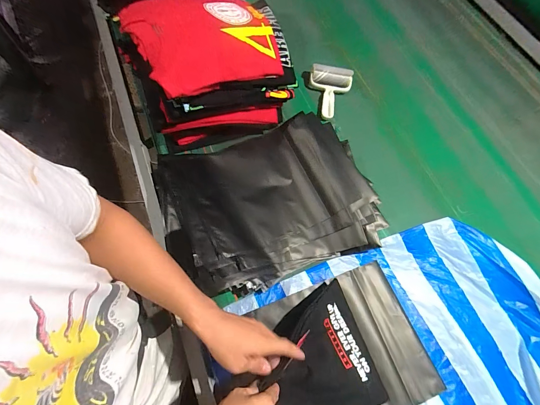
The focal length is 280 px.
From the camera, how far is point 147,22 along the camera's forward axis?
19.35 inches

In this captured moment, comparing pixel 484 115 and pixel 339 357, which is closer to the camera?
pixel 339 357

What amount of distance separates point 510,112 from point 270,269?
0.810 m

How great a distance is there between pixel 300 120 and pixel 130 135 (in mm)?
420

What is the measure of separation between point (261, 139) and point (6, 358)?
0.571 m

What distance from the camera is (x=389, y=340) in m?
0.543

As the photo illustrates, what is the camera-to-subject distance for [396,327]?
553 millimetres

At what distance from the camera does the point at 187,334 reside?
0.534m

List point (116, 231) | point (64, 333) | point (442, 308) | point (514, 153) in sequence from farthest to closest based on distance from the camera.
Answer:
point (514, 153) → point (442, 308) → point (116, 231) → point (64, 333)

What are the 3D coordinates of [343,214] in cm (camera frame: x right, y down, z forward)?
(15.6, 2.5, 58.7)

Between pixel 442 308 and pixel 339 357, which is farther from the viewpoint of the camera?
pixel 442 308

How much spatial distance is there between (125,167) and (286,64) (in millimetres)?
1301

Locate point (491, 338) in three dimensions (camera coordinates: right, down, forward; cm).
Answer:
(44.0, 27.1, 55.1)

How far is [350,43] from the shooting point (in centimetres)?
116.2

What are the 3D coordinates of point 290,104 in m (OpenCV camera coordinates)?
(0.057, -0.275, 0.776)

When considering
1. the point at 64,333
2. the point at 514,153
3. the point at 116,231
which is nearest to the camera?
the point at 64,333

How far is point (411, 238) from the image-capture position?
0.611 metres

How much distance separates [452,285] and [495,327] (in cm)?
10.4

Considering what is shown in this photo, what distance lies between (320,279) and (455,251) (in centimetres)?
29.8

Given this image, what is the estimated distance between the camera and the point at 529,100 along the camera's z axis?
81.3cm

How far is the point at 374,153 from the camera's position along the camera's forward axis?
79.0 cm

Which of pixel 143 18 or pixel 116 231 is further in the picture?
pixel 143 18

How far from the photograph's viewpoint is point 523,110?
79.3cm
